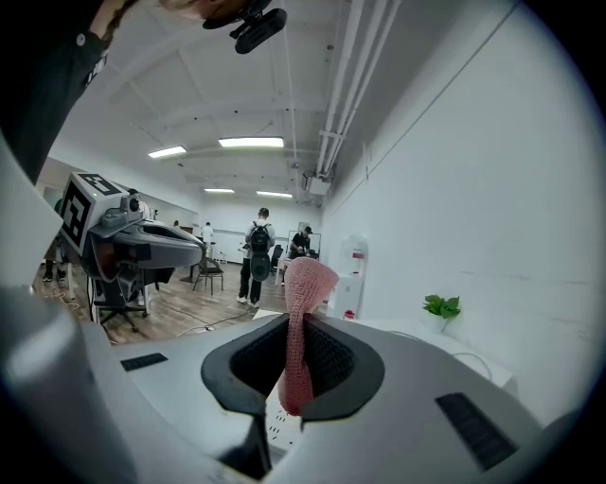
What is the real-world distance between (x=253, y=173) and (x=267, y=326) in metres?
5.09

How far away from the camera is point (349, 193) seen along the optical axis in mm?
2452

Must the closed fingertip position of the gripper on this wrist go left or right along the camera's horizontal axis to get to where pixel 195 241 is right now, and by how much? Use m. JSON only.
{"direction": "left", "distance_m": 0.123}

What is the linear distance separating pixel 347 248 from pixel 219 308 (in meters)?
2.15

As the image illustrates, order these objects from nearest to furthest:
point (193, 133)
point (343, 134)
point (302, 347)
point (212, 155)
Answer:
1. point (302, 347)
2. point (343, 134)
3. point (193, 133)
4. point (212, 155)

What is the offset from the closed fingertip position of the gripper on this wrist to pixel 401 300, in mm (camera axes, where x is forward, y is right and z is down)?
(775, 723, 357)

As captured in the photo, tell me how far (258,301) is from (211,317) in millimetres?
954

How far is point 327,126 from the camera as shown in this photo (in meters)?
1.65

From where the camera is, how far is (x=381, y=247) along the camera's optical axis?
1.28 meters

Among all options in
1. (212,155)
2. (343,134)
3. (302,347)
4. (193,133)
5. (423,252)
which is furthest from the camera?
(212,155)

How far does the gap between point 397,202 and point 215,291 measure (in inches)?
131.46

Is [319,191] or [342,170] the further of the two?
[319,191]

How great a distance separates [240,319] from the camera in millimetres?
1863

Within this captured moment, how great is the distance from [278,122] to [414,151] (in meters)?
2.65

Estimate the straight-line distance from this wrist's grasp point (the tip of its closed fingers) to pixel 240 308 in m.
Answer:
2.55

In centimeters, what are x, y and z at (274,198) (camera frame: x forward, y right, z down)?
(506.5, -101.6, -166.4)

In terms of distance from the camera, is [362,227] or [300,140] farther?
[300,140]

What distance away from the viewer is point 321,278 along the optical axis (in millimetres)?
119

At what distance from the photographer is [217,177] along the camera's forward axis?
4602mm

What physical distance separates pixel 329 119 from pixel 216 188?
4800 mm

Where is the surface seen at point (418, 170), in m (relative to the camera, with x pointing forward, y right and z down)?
(0.812, 0.844, -0.532)

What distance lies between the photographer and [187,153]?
10.152 feet

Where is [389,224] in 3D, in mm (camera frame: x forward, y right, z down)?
(1182, 794, -173)

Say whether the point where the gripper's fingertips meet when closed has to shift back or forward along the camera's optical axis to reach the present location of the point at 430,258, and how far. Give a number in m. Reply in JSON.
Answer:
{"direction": "forward", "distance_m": 0.578}

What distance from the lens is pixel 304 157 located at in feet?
10.91

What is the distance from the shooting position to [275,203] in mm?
5069

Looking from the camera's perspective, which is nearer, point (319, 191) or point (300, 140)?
point (300, 140)
